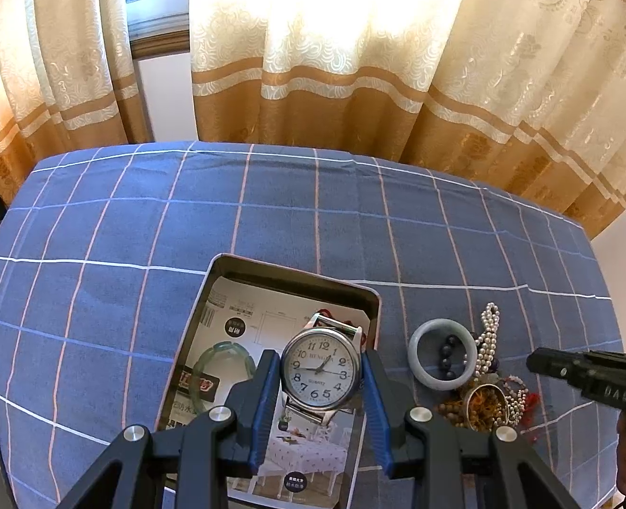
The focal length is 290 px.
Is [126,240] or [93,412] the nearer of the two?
[93,412]

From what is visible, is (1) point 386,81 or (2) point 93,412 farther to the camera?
(1) point 386,81

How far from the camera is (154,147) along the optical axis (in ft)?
1.204

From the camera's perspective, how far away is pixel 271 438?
205 mm

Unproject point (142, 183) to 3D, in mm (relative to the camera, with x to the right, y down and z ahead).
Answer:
(-223, -99, 330)

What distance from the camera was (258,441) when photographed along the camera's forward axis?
67mm

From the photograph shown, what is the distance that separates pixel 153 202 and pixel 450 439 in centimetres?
36.5

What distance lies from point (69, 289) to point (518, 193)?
1.283m

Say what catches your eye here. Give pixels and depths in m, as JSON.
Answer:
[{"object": "blue checked cloth", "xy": [125, 241], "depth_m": 0.284}, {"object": "tin", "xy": [200, 336], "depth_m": 0.238}]

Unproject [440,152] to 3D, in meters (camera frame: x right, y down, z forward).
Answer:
(0.356, -0.297, 0.739)

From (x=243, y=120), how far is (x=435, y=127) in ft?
1.656

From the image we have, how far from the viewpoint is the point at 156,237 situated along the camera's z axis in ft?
0.958

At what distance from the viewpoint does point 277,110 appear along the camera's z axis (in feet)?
1.970

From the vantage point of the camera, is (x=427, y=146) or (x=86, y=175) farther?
(x=427, y=146)

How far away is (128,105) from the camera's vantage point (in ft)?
1.898

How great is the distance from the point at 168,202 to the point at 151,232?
4.5cm

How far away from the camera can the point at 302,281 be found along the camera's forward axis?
25.5cm

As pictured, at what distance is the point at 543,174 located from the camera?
0.793 metres
